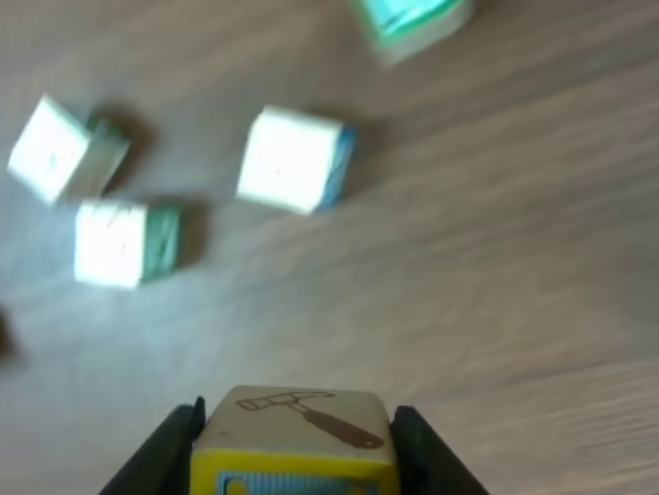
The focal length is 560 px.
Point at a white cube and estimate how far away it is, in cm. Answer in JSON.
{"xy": [299, 143], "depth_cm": 20.0}
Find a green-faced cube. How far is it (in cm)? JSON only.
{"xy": [127, 231], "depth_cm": 22.0}
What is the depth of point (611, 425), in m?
0.205
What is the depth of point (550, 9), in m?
0.202
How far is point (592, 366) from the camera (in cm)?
20.5
